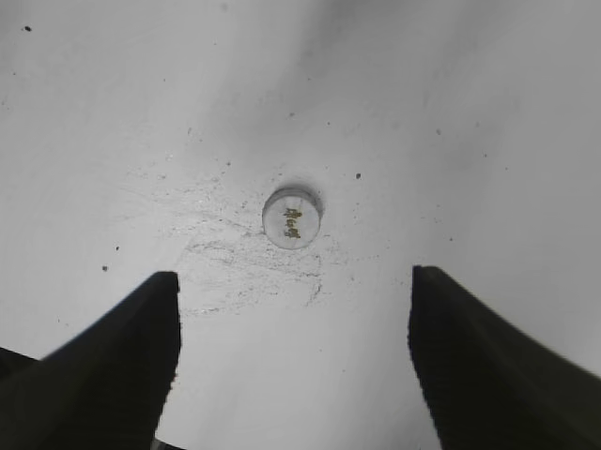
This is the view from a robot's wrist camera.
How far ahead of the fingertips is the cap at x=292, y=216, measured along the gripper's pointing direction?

approximately 0.100 m

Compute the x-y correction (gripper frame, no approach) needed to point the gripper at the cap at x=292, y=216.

left 0.001 m and down 0.022 m

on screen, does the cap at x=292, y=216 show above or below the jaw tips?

above

